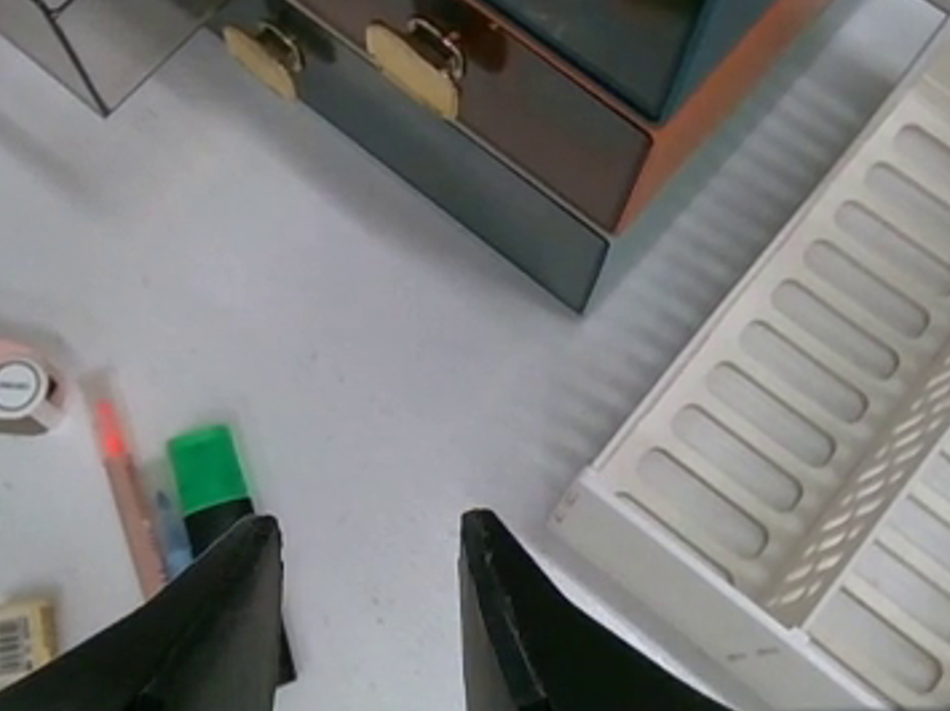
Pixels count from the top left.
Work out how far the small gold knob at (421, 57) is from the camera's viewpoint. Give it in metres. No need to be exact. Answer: It's 0.33 metres away.
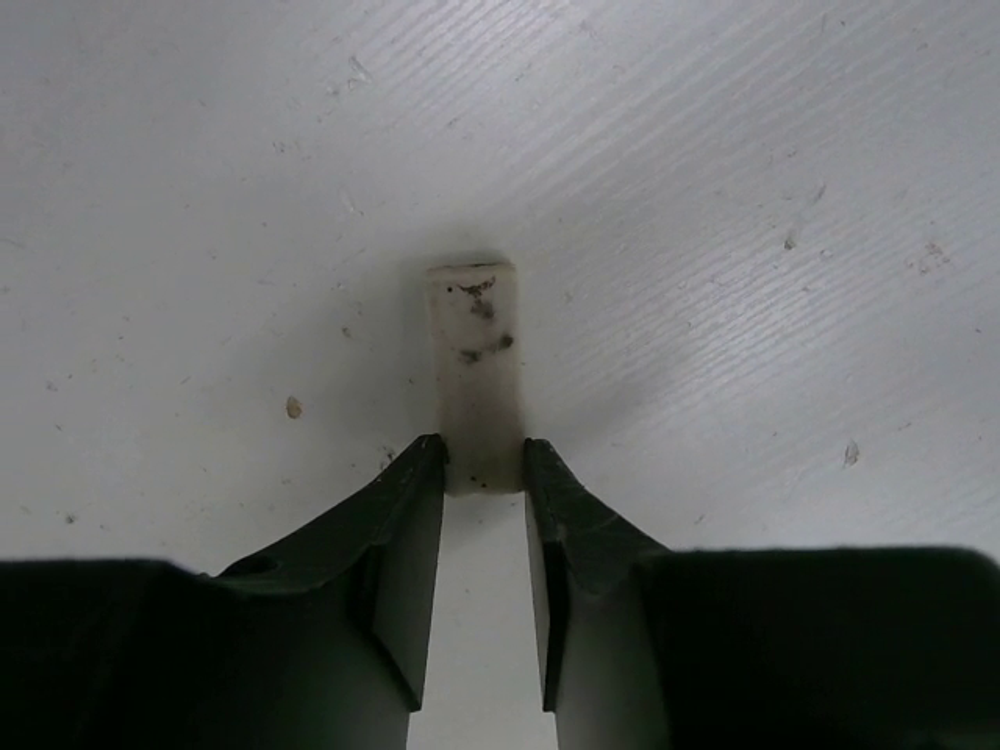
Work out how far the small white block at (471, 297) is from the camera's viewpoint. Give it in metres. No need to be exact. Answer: It's 0.13 metres away.
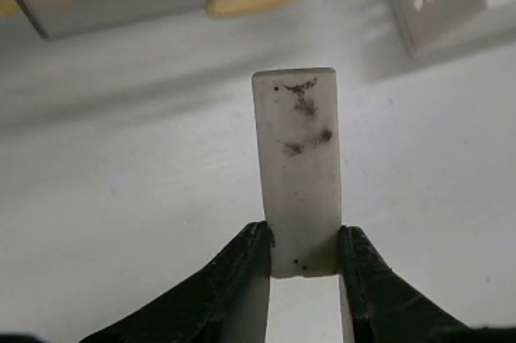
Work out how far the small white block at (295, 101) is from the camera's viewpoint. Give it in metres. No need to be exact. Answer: It's 0.13 metres away.
